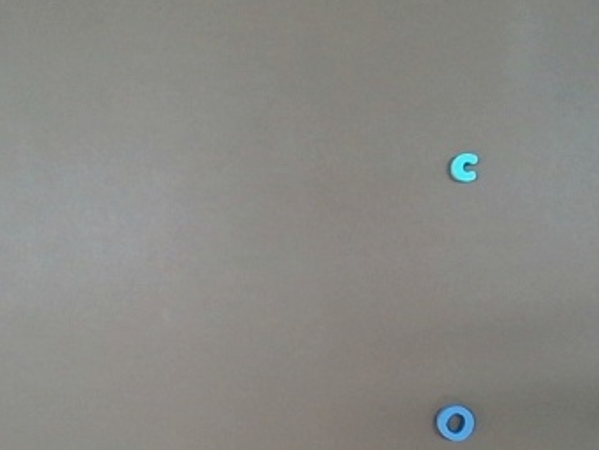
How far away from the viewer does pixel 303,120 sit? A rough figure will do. Its depth is about 0.64 m.
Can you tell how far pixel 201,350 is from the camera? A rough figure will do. The depth is 0.63 m.
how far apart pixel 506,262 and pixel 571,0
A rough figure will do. Just about 0.24 m.
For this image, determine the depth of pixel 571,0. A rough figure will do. It's 0.65 m away.
